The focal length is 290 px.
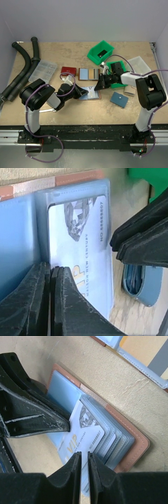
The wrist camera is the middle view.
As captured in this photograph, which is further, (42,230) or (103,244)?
(103,244)

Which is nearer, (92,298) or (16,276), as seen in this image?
(16,276)

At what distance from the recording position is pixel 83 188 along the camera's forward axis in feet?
0.52

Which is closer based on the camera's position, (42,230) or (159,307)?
(42,230)

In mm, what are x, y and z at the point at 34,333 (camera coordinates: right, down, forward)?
(-13, 22, 79)

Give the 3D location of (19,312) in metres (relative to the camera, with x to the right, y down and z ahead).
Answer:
(-0.019, 0.018, 0.086)

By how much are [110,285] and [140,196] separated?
173 millimetres

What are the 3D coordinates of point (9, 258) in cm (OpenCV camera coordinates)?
(-3.2, 0.3, 12.2)

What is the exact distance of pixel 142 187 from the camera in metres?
0.35

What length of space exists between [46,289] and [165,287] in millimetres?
477

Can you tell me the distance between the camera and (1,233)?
0.12m

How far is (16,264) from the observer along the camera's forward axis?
0.13m

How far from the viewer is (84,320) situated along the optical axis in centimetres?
8.1

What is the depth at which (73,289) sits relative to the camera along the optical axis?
0.354ft

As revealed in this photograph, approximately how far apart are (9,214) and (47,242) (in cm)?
2.9

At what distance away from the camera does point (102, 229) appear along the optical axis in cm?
18.3

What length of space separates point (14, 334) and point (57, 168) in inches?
4.89

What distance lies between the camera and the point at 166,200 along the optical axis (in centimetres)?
18.3

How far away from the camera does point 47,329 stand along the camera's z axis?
11.1 cm

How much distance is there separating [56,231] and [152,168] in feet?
0.55

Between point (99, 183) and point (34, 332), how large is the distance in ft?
0.38

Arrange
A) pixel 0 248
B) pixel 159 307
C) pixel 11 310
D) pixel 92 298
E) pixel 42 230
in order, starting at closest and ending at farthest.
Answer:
pixel 11 310, pixel 0 248, pixel 42 230, pixel 92 298, pixel 159 307

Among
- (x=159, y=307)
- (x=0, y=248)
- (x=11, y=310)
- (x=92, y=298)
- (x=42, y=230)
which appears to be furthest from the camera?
(x=159, y=307)
